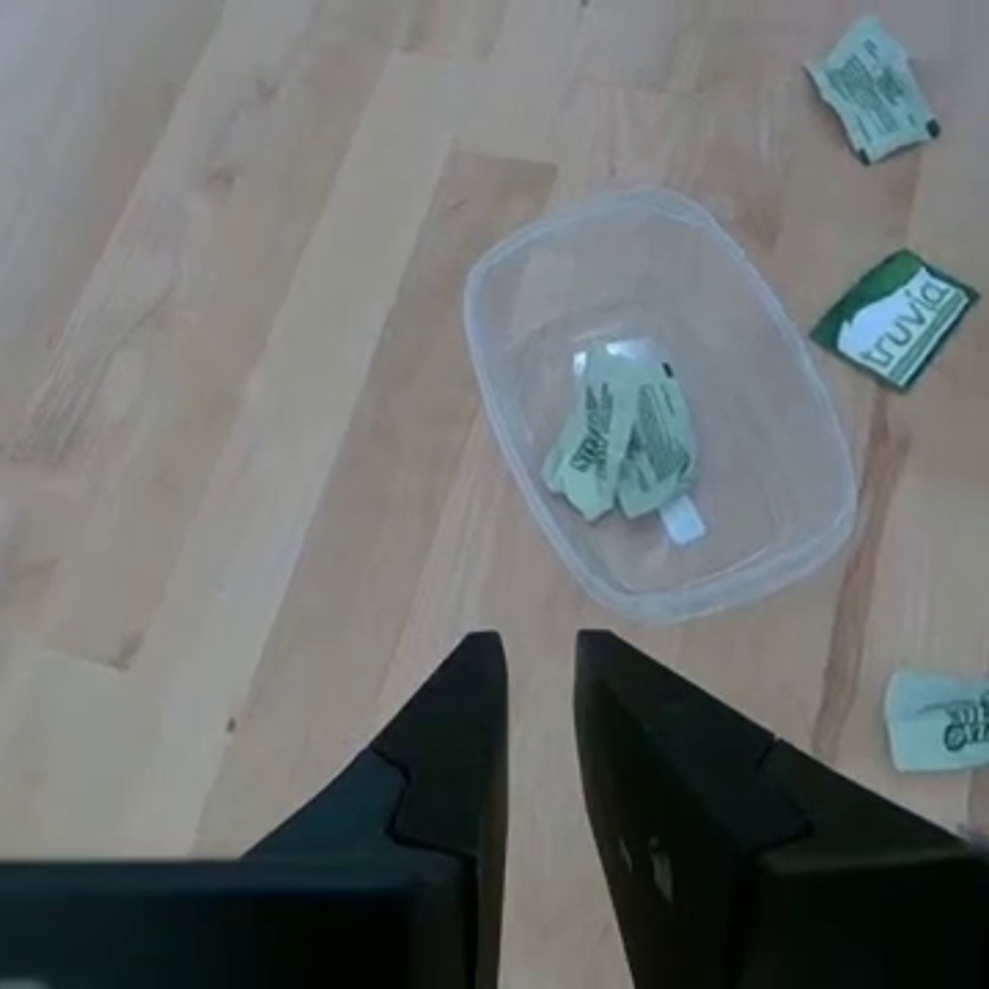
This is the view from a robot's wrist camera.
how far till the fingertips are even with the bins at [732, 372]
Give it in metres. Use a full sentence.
Counting only the direction the gripper points, the bins at [732, 372] is ahead of the jaw tips by 0.231 m.
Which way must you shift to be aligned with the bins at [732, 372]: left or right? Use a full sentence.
Compared with the jaws, the bins at [732, 372] is off to the right.
